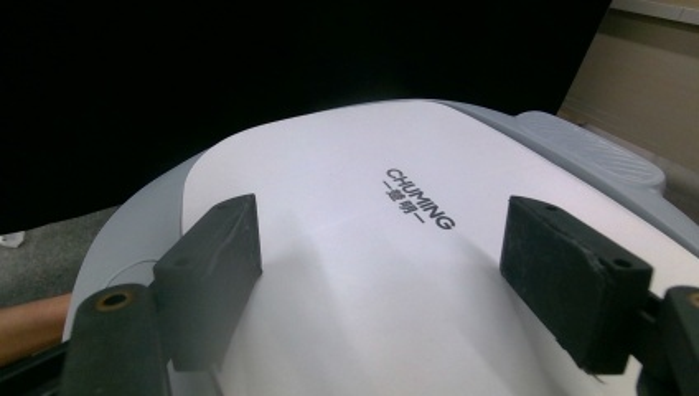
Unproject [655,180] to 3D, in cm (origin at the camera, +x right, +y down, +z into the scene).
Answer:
(12.3, -0.7, 14.2)

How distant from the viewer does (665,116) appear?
4.300 feet

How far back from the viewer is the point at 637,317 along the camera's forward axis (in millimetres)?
66

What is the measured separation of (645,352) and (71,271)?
1.679 m

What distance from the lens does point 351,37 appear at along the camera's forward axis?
121.6 cm

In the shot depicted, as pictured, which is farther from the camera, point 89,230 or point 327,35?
point 89,230

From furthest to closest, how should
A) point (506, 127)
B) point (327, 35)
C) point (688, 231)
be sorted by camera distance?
point (327, 35)
point (506, 127)
point (688, 231)

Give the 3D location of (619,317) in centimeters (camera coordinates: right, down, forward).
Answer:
(5.1, 2.3, 6.7)

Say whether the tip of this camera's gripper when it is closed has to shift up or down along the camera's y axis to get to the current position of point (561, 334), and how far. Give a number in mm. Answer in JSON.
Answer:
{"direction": "down", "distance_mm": 23}

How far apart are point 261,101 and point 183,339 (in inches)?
50.39

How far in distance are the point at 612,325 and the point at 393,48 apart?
136.0 cm

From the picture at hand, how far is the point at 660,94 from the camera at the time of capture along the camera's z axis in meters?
1.301

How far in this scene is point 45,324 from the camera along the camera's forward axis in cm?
31.1

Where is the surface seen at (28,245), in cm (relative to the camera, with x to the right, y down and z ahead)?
(-127.6, 19.0, 141.9)

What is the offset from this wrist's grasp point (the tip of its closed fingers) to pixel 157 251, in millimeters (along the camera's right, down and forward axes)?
(-73, 12, 7)

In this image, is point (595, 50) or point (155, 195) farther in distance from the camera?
point (595, 50)

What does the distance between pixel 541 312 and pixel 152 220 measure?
0.431 feet

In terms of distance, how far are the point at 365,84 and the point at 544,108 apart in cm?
68.5

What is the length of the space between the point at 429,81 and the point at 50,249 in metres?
1.651

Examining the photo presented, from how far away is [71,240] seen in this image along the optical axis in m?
1.437

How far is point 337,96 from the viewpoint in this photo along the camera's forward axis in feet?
4.454

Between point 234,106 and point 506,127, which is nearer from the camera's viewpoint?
point 506,127

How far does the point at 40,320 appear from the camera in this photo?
31.0cm

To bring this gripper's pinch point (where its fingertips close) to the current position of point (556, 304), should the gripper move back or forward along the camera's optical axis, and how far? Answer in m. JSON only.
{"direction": "back", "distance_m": 0.034}

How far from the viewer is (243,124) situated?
129.9 cm

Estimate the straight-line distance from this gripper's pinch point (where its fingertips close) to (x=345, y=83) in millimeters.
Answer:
1294

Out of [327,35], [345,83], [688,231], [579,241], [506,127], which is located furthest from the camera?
[345,83]
